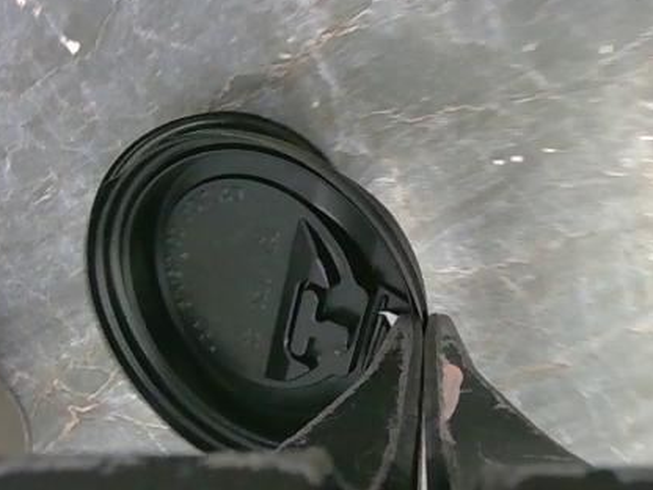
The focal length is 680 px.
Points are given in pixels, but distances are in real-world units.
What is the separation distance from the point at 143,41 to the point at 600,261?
0.210m

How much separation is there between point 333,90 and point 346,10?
0.103 ft

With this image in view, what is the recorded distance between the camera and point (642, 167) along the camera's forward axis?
10.48 inches

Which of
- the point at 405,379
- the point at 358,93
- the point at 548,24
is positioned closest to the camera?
the point at 405,379

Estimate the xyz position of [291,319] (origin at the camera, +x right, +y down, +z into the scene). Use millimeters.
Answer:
(-12, 28, 263)

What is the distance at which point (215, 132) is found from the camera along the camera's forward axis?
9.47 inches

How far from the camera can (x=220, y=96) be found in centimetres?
28.6

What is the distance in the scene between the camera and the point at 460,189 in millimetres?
282

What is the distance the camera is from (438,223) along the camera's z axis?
288 millimetres

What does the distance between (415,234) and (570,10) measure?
11.1cm

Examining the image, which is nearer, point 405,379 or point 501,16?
point 405,379

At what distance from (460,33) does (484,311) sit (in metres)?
0.120

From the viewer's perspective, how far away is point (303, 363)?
10.39 inches

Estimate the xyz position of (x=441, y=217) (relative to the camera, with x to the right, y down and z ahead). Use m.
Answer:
(0.050, -0.012, 0.287)

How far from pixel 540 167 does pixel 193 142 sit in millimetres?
137

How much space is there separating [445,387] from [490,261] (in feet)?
0.657

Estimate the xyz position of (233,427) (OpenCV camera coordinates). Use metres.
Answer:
(-0.034, 0.068, 0.263)

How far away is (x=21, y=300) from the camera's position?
332 mm

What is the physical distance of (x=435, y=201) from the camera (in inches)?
11.23

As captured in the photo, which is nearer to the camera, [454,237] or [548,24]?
[548,24]

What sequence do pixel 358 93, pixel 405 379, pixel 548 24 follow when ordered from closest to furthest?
pixel 405 379, pixel 548 24, pixel 358 93

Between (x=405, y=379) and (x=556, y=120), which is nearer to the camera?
(x=405, y=379)

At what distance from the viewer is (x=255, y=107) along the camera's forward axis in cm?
28.5
